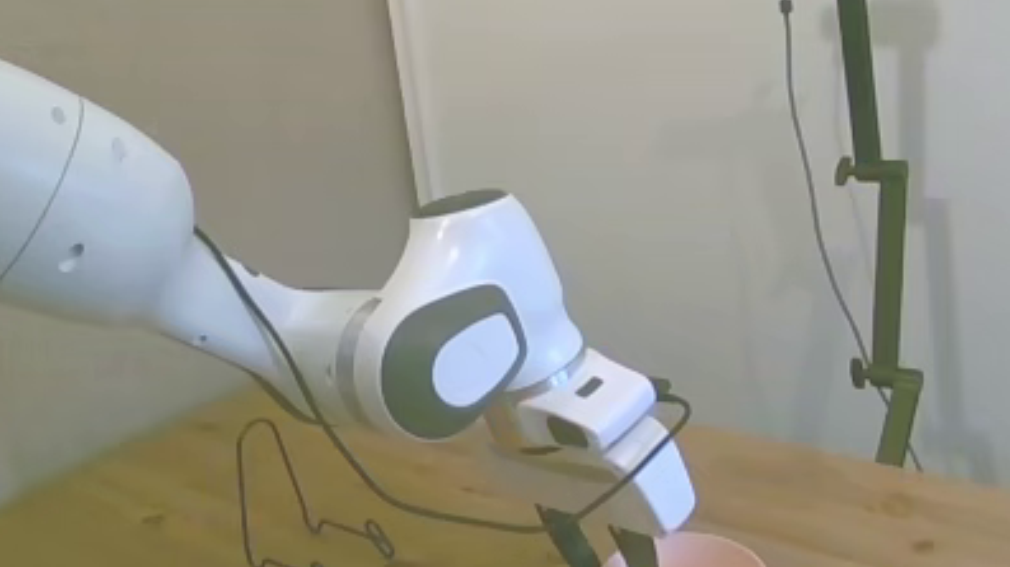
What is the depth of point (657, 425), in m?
0.669
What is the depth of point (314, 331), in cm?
66.0
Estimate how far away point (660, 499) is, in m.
0.654
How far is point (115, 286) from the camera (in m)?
0.482
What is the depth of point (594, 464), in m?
0.690
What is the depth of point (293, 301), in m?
0.681
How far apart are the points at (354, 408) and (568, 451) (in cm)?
15.3
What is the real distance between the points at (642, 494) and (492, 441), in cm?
15.7
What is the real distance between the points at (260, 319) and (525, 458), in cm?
23.1
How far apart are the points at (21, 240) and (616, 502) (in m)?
0.421
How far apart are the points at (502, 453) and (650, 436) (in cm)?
15.2
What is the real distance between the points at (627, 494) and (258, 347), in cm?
26.5
